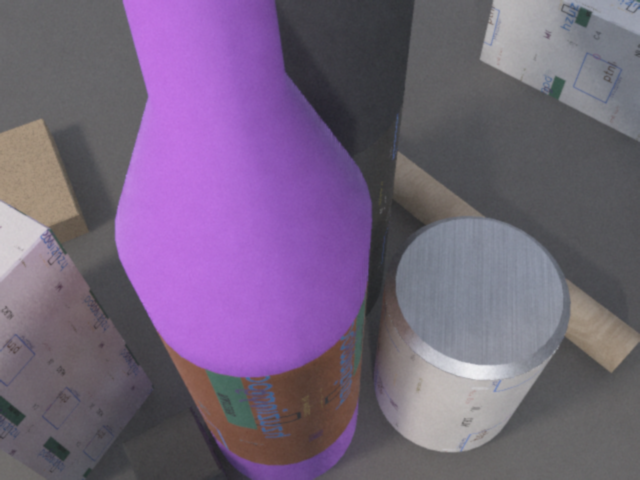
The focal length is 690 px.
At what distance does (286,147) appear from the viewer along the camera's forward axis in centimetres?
16.2

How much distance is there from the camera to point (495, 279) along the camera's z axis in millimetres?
277

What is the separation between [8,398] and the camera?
25.9 centimetres

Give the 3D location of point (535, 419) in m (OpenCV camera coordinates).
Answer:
(0.111, 0.093, 0.358)

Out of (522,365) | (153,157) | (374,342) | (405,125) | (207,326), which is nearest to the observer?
(153,157)

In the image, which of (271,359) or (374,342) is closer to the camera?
(271,359)

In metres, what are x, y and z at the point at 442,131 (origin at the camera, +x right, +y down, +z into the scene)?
(0.082, -0.072, 0.461)

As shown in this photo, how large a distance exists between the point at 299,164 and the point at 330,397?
4.75 inches

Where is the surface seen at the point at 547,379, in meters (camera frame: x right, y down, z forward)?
(0.121, 0.074, 0.369)

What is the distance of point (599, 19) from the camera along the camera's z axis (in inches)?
16.13

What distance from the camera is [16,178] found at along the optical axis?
42.2 cm

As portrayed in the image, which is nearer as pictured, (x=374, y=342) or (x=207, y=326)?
(x=207, y=326)

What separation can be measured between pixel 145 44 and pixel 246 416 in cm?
15.4

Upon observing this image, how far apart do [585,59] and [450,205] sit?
136mm

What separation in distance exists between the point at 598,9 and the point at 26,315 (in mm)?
356

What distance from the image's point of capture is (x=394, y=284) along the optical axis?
10.93 inches

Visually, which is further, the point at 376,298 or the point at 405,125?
the point at 405,125

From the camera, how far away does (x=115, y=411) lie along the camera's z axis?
0.342 metres

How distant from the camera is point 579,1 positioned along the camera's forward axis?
1.362 feet

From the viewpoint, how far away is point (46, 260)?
0.796 feet

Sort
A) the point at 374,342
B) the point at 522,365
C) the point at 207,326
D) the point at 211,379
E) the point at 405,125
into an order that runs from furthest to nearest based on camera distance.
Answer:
the point at 405,125 → the point at 374,342 → the point at 522,365 → the point at 211,379 → the point at 207,326

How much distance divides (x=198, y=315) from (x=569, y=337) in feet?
0.823

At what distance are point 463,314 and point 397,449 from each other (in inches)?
4.49
